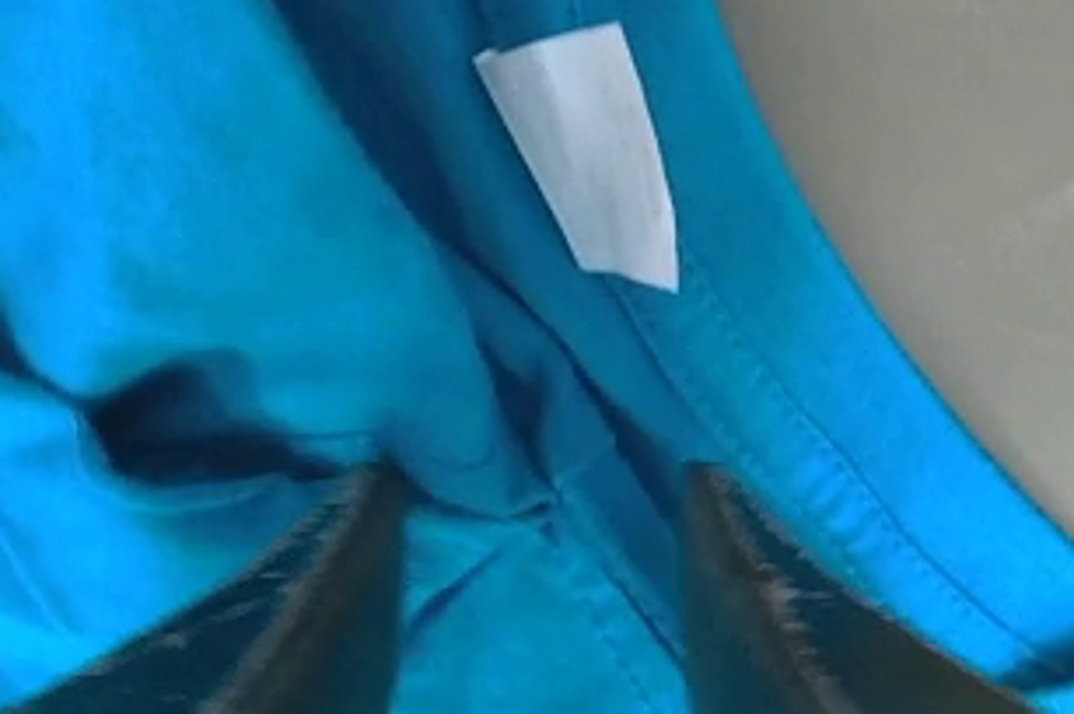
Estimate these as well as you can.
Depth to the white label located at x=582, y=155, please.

140 millimeters

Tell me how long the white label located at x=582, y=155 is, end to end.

27 millimeters

